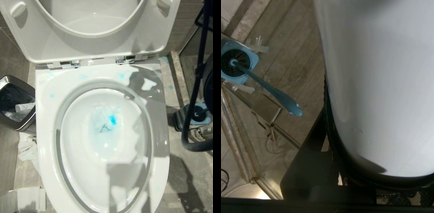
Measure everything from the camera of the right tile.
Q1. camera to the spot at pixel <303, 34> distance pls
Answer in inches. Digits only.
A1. 34.7

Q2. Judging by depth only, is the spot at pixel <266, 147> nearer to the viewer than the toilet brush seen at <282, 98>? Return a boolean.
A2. false

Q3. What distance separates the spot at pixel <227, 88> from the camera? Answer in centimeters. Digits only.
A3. 66.0

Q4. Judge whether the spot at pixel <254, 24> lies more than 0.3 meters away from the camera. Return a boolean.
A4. true

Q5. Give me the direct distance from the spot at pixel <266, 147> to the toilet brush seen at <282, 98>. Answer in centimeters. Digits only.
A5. 66.1

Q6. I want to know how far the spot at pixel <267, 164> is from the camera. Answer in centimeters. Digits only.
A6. 106.5

